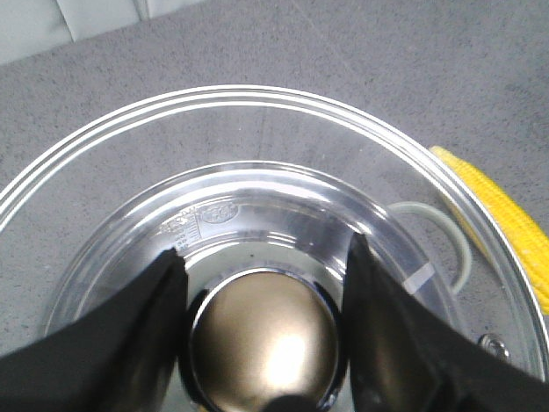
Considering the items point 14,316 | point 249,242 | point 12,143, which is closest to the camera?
point 249,242

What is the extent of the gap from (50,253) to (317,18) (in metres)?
0.42

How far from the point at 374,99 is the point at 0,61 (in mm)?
433

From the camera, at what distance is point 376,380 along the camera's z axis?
0.09 metres

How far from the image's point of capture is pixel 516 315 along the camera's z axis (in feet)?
0.51

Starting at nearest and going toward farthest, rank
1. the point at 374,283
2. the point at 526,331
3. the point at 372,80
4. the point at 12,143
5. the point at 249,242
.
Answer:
the point at 374,283 < the point at 249,242 < the point at 526,331 < the point at 12,143 < the point at 372,80

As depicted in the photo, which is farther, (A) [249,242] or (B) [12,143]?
(B) [12,143]

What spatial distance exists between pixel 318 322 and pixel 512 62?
22.04 inches

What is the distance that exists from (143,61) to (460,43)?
0.40 m

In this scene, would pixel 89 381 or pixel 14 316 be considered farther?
pixel 14 316

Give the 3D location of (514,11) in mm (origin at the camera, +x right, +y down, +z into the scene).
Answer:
(330, -267, 586)

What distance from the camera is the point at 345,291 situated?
0.12 metres

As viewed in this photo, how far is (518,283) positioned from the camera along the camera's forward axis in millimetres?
154

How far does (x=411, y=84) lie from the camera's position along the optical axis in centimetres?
51.4

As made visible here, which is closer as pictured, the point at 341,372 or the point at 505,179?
the point at 341,372

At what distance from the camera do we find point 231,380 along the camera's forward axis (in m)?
0.10

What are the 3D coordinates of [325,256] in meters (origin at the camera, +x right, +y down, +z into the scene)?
(0.020, 0.019, 0.168)

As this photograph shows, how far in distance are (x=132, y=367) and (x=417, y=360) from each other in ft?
0.17

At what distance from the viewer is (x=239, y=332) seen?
105 mm

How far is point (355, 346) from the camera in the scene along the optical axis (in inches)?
4.23

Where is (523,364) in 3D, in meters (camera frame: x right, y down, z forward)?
(0.085, 0.054, 0.150)

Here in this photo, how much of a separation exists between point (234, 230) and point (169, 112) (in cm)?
5.6

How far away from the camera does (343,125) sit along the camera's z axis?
181mm
